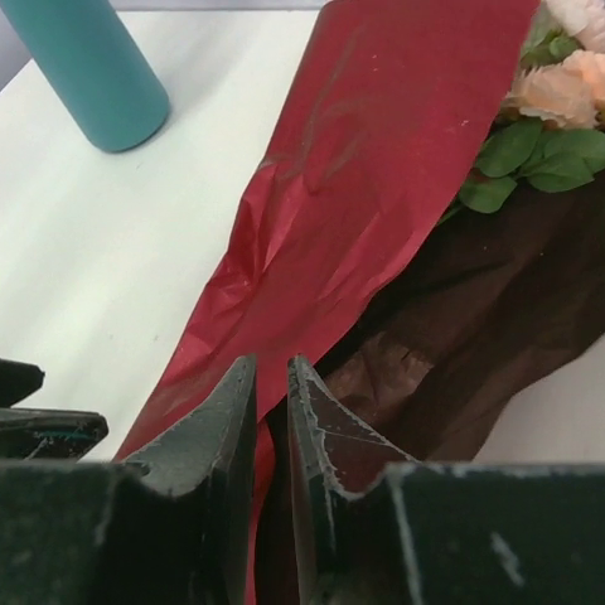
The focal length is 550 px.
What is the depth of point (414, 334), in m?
0.36
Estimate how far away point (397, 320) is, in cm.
36.8
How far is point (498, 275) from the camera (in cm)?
36.3
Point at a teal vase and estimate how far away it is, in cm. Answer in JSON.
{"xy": [72, 32], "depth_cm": 47.2}
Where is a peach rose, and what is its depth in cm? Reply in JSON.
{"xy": [551, 97], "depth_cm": 36.7}
